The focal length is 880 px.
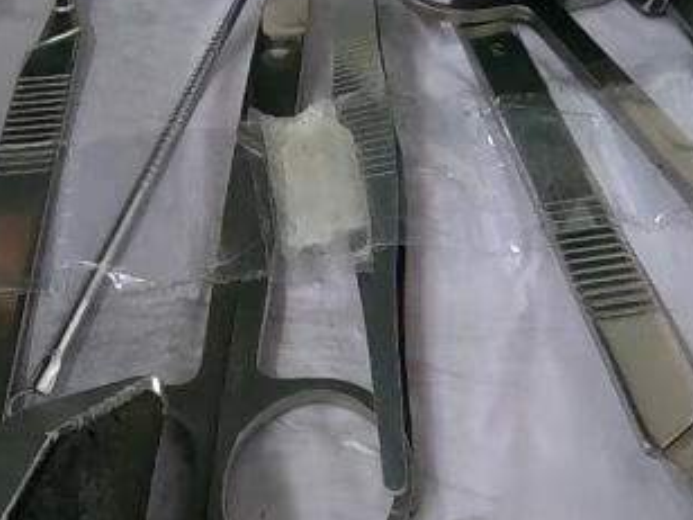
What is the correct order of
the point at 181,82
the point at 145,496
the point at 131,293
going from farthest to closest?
the point at 181,82, the point at 131,293, the point at 145,496

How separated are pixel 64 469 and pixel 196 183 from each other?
0.061 metres

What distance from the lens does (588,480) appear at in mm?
93

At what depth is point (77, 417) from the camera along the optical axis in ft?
0.280

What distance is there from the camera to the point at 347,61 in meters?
0.146

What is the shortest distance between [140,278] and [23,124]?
0.130ft

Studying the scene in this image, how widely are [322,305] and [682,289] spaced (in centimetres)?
4.6

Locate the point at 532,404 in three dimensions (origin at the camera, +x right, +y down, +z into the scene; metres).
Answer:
(0.022, 0.017, 0.100)

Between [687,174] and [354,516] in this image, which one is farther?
[687,174]

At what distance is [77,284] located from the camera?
118 mm

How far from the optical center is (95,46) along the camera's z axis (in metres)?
0.157

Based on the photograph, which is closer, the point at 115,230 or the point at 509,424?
the point at 509,424

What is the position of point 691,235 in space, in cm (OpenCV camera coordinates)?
(4.7, -0.3, 11.8)

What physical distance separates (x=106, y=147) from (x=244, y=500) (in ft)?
0.214

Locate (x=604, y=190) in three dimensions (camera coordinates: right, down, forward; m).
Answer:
(0.036, -0.010, 0.124)

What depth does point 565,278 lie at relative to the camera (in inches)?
4.42

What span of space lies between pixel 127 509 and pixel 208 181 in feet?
0.183

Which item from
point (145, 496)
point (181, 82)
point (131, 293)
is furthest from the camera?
point (181, 82)

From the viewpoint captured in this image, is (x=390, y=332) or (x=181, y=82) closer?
(x=390, y=332)

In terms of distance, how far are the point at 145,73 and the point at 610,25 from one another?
0.079 metres

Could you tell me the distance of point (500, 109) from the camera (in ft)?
0.454

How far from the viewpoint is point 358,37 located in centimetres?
15.1

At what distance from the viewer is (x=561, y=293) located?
4.36 inches
